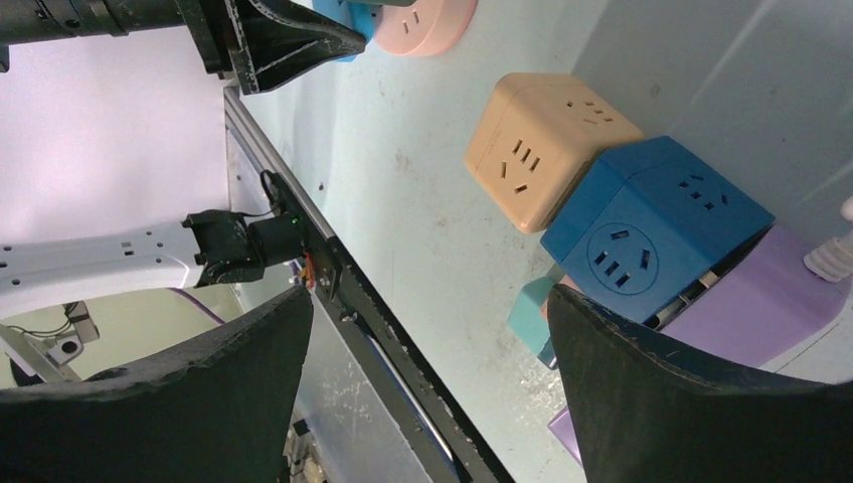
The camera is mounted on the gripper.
**Suppose the camera sits at the origin with axes x right, y down, z forward. Where, in cm, is the plug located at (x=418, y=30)?**
[-0.7, -13.7, 28.0]

